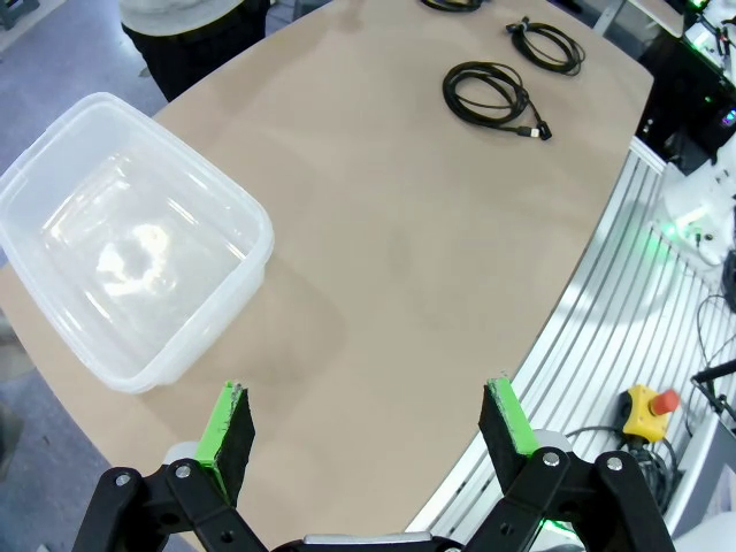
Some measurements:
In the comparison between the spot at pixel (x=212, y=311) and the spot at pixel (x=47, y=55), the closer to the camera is the spot at pixel (x=212, y=311).
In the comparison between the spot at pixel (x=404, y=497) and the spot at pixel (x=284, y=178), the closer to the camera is the spot at pixel (x=404, y=497).
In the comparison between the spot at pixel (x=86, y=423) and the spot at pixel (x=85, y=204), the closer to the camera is the spot at pixel (x=86, y=423).
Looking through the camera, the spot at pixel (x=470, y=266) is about 48.9 centimeters away.
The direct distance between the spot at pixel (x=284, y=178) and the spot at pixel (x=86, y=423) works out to 37.8 centimeters.
